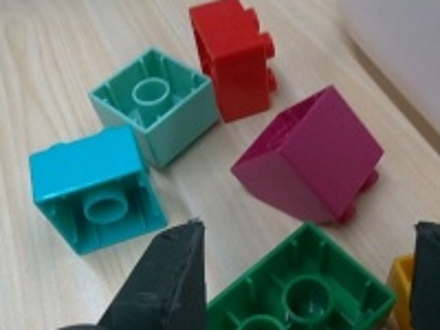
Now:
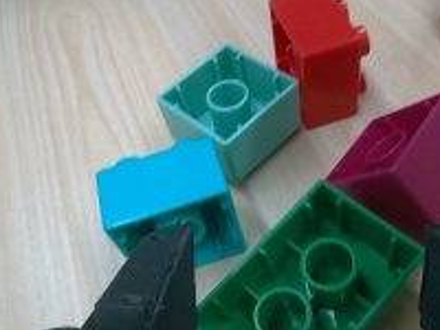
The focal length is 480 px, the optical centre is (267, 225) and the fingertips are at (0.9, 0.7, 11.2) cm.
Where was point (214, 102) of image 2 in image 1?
[139, 97]
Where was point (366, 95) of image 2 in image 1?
[277, 92]
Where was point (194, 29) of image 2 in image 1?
[131, 34]
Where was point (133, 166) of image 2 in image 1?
[63, 149]
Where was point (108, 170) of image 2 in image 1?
[41, 153]
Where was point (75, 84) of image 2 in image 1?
[19, 83]
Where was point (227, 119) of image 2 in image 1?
[149, 112]
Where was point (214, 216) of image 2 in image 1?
[137, 194]
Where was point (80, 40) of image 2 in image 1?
[25, 44]
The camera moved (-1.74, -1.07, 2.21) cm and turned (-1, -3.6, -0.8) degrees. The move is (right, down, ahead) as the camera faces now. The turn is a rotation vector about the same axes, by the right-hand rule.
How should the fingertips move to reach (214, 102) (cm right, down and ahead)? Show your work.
Match in image 1: (139, 97)
Lens distortion: small
With the camera's turn undone = (139, 97) rotated by (1, 3.6, 0.8) degrees = (172, 88)
Shift in x = 172 − 214 = -42 px
Pixels from centre = 172 − 267 = -95 px
Depth = (focal length × move right − pixels from centre × move ahead) / shift = (480 × (-1.74) − (-95) × 2.21) / (-42) = (-835.2 − (-209.95)) / (-42) = -625.25 / (-42) = 14.9 cm
Right of the camera = (x − centre x) × depth / focal length = (214 − 267) × 14.9 / 480 = -1.6 cm
Down from the camera = (y − centre y) × depth / focal length = (102 − 225) × 14.9 / 480 = -3.8 cm
From the fingertips = (right, down, depth) − fingertips = (-1.6, -3.8, 14.9) − (0.9, 0.7, 11.2) = (-2.5, -4.5, 3.7) cm
Would the fingertips close on that exact spot? no
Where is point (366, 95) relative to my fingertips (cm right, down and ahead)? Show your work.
Match in image 1: (277, 92)
Lens distortion: small
With the camera's turn undone = (277, 92) rotated by (1, 3.6, 0.8) degrees = (309, 83)
Shift in x = 309 − 366 = -57 px
Pixels from centre = 309 − 267 = 42 px
Depth = (focal length × move right − pixels from centre × move ahead) / shift = (480 × (-1.74) − 42 × 2.21) / (-57) = (-835.2 − 92.82) / (-57) = -928.02 / (-57) = 16.3 cm
Right of the camera = (x − centre x) × depth / focal length = (366 − 267) × 16.3 / 480 = 3.4 cm
Down from the camera = (y − centre y) × depth / focal length = (95 − 225) × 16.3 / 480 = -4.4 cm
From the fingertips = (right, down, depth) − fingertips = (3.4, -4.4, 16.3) − (0.9, 0.7, 11.2) = (2.5, -5.1, 5.1) cm
Would the fingertips close on that exact spot? no
